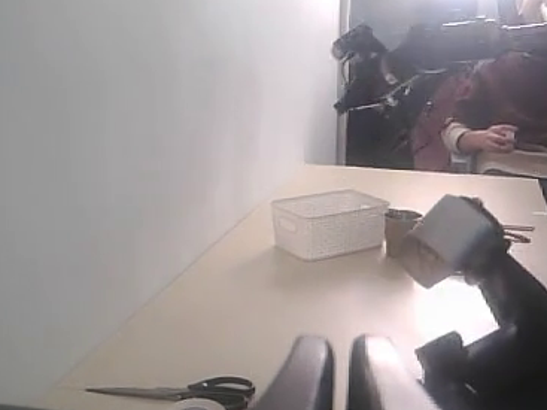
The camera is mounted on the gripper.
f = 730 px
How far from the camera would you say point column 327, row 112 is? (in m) I'd say 2.082 m.
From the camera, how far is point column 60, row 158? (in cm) The depth is 83.9 cm.
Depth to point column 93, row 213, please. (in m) Its depth is about 0.916 m.
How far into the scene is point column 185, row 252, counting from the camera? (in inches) It's about 47.2 in away.
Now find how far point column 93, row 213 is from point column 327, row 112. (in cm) Approximately 125.3 cm.
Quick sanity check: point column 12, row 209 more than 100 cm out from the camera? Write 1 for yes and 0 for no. 0
